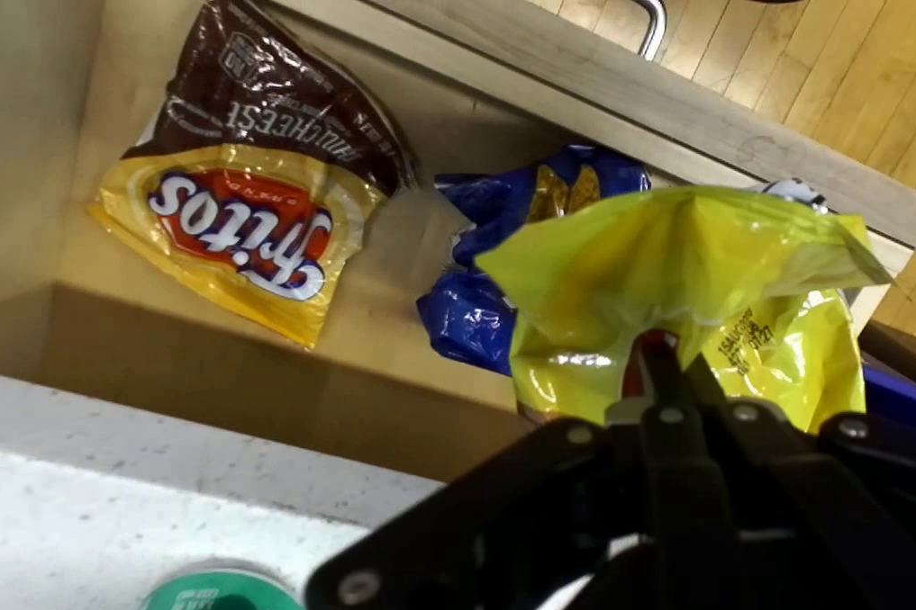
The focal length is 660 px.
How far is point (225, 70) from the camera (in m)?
0.28
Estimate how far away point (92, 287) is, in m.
0.32
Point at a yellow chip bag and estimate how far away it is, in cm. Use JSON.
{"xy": [263, 167], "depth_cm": 29.2}
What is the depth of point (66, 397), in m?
0.23
